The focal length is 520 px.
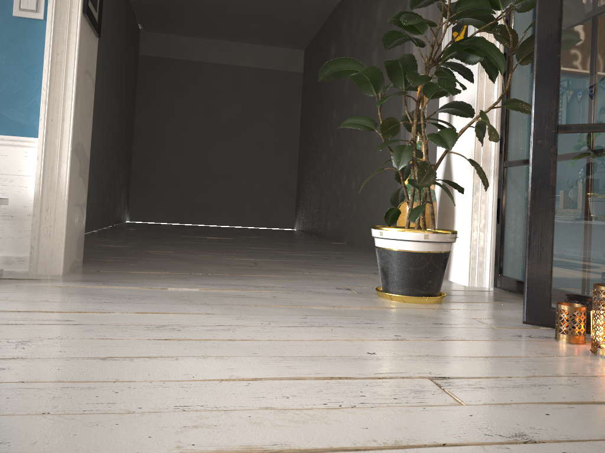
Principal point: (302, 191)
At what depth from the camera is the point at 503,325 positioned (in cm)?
174

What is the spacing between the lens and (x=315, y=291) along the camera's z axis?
2243mm

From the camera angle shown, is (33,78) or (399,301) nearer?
(399,301)

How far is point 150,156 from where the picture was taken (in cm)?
820

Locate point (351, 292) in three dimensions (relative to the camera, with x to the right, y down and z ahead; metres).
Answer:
(0.21, 0.44, 2.28)

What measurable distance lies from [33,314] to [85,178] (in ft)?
4.04

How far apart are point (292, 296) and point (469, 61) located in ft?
3.99

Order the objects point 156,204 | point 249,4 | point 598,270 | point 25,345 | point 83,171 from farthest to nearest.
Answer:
1. point 156,204
2. point 249,4
3. point 83,171
4. point 598,270
5. point 25,345

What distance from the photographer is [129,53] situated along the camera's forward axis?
7.11 metres

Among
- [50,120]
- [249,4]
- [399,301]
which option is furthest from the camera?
[249,4]

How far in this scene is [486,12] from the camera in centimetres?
213

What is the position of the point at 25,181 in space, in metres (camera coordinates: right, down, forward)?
(-1.22, -0.04, 2.30)

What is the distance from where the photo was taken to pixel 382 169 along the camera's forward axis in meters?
2.27

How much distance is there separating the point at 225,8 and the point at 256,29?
0.83 m

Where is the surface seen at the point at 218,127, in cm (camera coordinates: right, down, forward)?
(-136, -103, 842)

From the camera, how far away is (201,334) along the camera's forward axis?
1396mm

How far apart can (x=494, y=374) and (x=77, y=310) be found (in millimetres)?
1198

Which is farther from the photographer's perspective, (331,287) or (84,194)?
(84,194)

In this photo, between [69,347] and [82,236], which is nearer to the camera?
[69,347]

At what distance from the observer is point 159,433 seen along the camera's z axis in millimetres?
780

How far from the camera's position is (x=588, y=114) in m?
1.67

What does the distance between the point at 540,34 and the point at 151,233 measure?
4.47 metres

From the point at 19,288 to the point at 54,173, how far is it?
57cm
